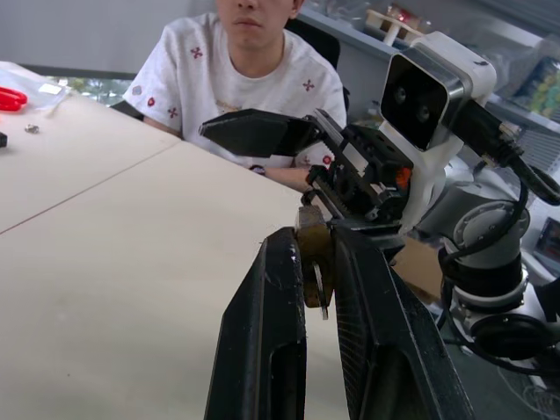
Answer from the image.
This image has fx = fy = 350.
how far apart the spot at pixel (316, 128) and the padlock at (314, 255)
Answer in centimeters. 12.1 centimeters
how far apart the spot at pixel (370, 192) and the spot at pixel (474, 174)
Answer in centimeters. 12.5 centimeters
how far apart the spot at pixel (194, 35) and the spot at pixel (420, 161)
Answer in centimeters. 74.5 centimeters
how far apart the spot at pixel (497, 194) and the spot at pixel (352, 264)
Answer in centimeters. 21.1 centimeters
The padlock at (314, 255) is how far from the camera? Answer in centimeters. 9.8 centimeters
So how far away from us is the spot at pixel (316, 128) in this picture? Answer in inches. 8.0 inches
